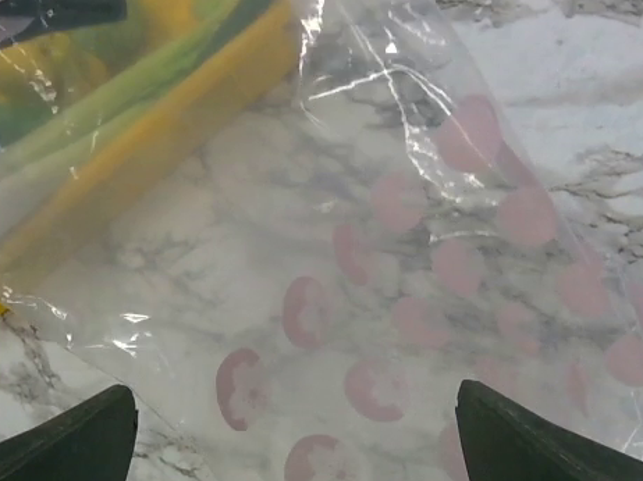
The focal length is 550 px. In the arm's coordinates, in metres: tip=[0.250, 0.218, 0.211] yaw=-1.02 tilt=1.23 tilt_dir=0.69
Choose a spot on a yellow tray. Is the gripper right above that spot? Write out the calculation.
Yellow tray: at (255, 61)
Where the gripper would land: (428, 455)
Offset right in the image ≈ -0.098 m
Offset up in the image ≈ 0.287 m
Image right, in the arm's axes = (cos(yaw), sin(yaw)) = (cos(-1.02), sin(-1.02)) = (0.523, -0.852)
Image up, in the arm's axes = (-sin(yaw), cos(yaw)) = (0.852, 0.523)
Move = offset right × image right + offset up × image up = -0.098 × (0.523, -0.852) + 0.287 × (0.852, 0.523) = (0.193, 0.234) m
Target = tip + move = (0.250, 0.218) + (0.193, 0.234) = (0.443, 0.452) m
Distance to move = √(0.193² + 0.234²) = 0.303 m
Lined up (within 0.02 m)? 0.303 ≥ 0.02, so no
